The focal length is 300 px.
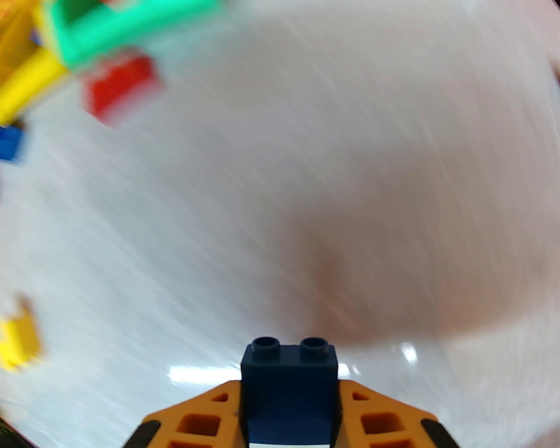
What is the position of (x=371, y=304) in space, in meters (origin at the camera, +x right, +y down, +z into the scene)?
(0.043, 0.031, 0.135)

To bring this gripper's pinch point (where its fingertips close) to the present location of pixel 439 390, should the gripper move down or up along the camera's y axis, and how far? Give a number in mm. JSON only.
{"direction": "down", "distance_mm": 36}

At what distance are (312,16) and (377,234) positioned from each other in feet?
0.446

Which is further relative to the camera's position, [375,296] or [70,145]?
[70,145]

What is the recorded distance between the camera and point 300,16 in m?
0.138

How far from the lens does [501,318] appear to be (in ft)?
0.410

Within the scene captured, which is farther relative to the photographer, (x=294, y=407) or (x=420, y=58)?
(x=420, y=58)

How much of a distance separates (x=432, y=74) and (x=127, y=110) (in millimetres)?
185

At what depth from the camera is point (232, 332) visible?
0.144 m

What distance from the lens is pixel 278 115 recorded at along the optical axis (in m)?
0.140

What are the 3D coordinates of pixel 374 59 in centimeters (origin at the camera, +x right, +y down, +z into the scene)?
(5.1, -10.0, 13.3)

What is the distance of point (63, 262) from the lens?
16.0 cm

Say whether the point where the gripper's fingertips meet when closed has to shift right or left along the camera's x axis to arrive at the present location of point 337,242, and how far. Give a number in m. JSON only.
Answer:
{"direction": "right", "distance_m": 0.024}

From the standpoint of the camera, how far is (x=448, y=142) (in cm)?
12.9

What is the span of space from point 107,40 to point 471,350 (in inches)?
11.33

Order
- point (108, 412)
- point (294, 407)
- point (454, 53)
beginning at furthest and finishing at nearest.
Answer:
point (108, 412) > point (454, 53) > point (294, 407)

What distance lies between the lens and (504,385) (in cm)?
12.3

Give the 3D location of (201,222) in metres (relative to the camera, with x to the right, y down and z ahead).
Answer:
(-0.040, -0.009, 0.145)

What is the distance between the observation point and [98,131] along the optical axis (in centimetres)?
15.6

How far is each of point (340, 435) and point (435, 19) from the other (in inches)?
8.91

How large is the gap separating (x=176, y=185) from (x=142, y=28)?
0.107m

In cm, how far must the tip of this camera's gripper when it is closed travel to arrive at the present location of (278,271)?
6.1

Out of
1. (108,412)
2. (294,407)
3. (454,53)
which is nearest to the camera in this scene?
(294,407)

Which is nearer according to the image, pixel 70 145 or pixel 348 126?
pixel 348 126

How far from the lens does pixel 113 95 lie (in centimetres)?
13.8

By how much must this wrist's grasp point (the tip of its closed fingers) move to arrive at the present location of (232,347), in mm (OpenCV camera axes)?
(-28, 7, 54)

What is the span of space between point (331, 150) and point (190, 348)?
0.127 metres
